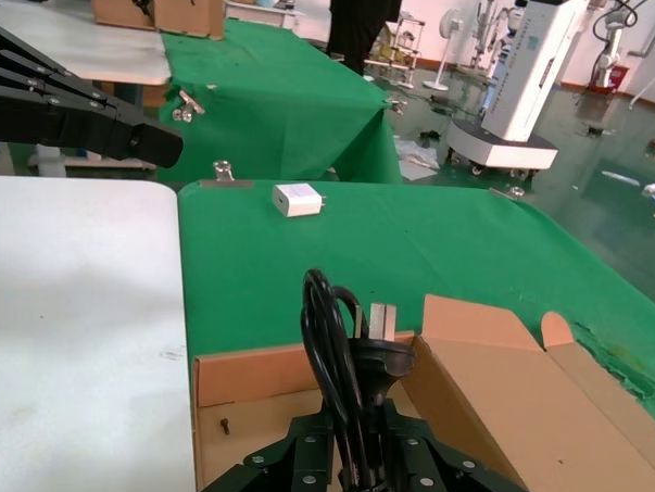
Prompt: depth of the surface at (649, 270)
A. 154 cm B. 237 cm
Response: B

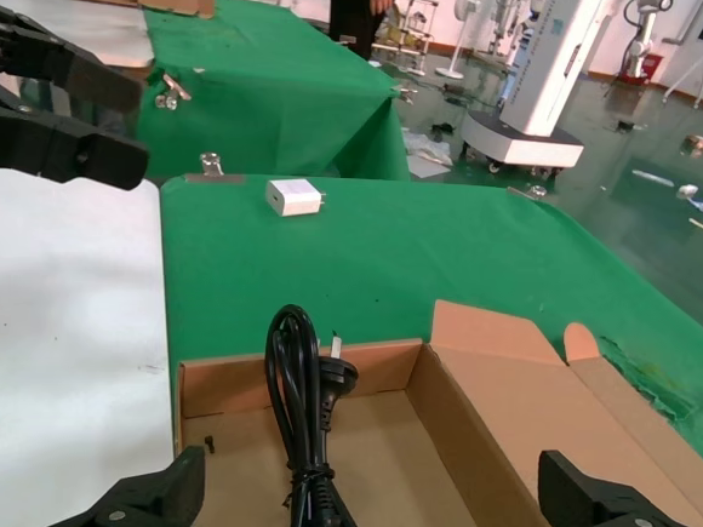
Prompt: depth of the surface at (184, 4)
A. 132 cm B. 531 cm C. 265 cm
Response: A

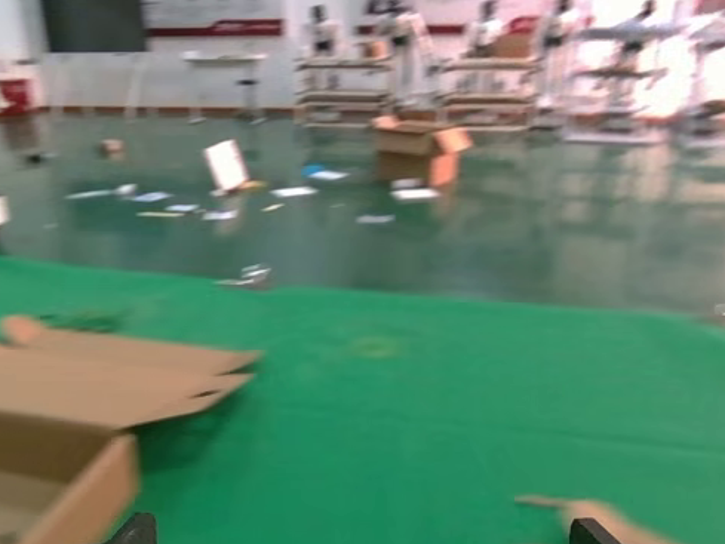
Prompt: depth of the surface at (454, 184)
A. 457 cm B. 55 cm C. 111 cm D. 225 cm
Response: A

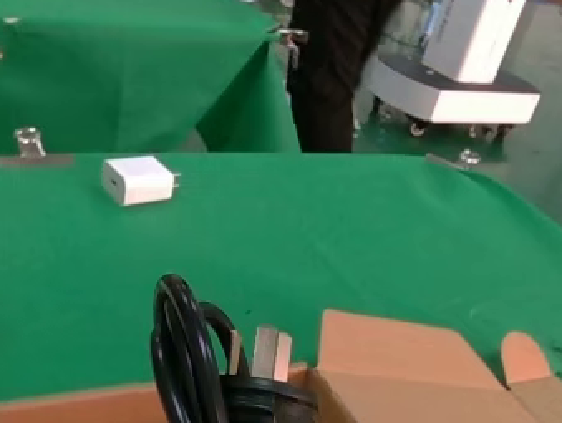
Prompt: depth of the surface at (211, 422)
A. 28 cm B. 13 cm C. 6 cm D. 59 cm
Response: B

